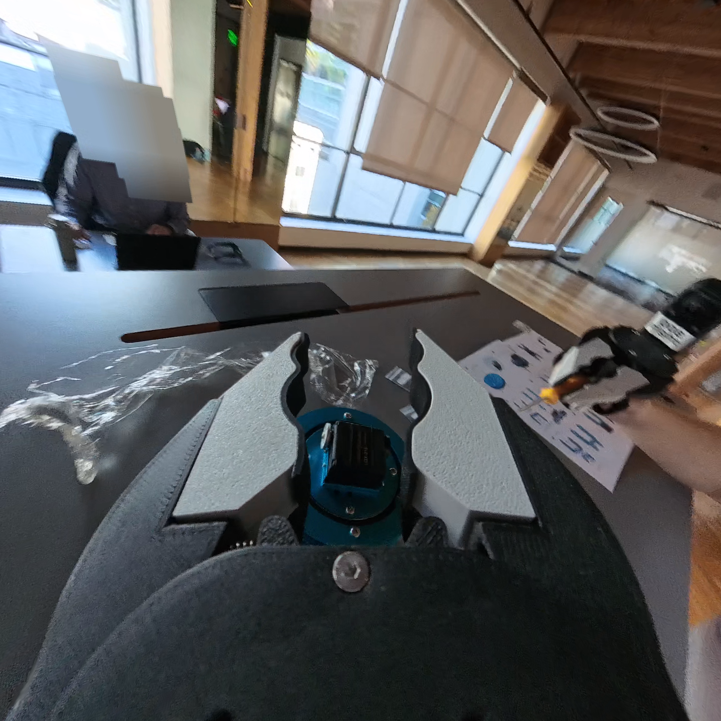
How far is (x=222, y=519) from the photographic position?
6.2 centimetres

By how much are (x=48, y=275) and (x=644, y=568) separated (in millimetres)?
820

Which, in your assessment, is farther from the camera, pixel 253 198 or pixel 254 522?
pixel 253 198

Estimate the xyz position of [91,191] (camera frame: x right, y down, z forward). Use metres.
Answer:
(-1.371, -0.860, 1.542)

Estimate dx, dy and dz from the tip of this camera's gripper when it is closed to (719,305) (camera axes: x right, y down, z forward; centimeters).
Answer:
(33.6, -3.7, 13.0)

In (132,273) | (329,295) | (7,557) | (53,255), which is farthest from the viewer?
(53,255)

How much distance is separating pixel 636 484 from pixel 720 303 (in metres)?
0.302

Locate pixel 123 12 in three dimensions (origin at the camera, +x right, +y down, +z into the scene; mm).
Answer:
(-1655, -2429, 2114)

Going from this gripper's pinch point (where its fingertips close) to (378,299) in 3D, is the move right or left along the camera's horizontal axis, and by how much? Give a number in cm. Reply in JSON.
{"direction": "right", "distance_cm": 4.2}

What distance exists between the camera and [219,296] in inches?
19.54

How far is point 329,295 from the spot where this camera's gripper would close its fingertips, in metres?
0.486

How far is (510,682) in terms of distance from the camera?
0.129 ft

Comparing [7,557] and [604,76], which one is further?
[604,76]

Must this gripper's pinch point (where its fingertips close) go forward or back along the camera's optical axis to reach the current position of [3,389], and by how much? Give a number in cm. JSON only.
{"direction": "forward", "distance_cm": 12.1}

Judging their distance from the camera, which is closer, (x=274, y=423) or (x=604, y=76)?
(x=274, y=423)

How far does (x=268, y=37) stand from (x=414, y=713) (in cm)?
329.4

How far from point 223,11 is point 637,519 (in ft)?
11.023

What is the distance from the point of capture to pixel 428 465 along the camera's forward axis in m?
0.072

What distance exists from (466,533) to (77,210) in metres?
2.186

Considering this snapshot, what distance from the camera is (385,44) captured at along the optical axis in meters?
3.082

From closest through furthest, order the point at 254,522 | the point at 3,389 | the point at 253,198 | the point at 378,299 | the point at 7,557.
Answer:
the point at 254,522, the point at 7,557, the point at 3,389, the point at 378,299, the point at 253,198

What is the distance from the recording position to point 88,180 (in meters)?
1.510

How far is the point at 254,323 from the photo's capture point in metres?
0.484

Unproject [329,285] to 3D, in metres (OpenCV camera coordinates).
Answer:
(-0.068, -0.162, 0.655)

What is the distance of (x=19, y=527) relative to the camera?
207mm

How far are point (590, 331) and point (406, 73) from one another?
4425mm

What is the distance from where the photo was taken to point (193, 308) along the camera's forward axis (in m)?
0.449
